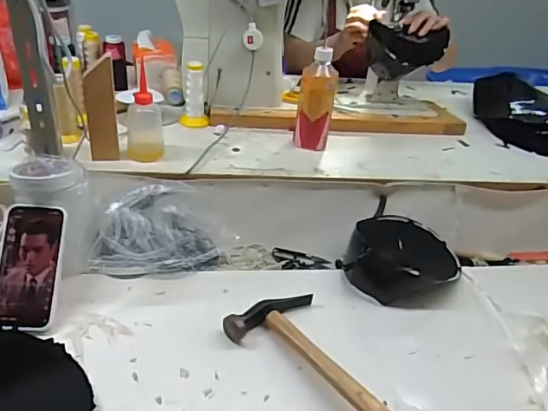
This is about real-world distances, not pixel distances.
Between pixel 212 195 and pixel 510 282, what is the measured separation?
19.64 inches

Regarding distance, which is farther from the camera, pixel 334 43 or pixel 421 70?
pixel 421 70

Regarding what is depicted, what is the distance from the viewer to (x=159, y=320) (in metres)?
0.668

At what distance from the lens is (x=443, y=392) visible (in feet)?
2.051

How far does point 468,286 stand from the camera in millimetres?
797

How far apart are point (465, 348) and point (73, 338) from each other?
53.4cm

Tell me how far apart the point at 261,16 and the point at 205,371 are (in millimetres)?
666

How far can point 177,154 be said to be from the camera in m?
0.870

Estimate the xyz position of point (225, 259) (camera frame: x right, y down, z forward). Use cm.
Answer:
(-8.2, 9.2, 82.6)

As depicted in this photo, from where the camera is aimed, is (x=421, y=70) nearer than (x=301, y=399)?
No

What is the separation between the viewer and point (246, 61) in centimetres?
95.9

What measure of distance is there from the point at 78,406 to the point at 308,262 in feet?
1.442

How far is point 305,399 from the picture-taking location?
0.586m

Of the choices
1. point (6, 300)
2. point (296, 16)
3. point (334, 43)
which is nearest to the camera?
point (6, 300)

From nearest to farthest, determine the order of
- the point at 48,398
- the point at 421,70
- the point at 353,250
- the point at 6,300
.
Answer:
the point at 48,398
the point at 6,300
the point at 353,250
the point at 421,70

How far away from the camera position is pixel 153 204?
0.761 metres

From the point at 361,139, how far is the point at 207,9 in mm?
392

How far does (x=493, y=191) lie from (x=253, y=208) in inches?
16.99

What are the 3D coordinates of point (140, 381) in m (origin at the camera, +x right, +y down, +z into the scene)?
(-0.163, 0.215, 0.585)

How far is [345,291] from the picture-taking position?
0.756 meters

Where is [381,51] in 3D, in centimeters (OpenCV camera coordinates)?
(22.4, -32.1, 102.4)

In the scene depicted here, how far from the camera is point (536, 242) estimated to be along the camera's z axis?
3.067ft

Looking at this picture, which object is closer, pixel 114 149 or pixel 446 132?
pixel 114 149
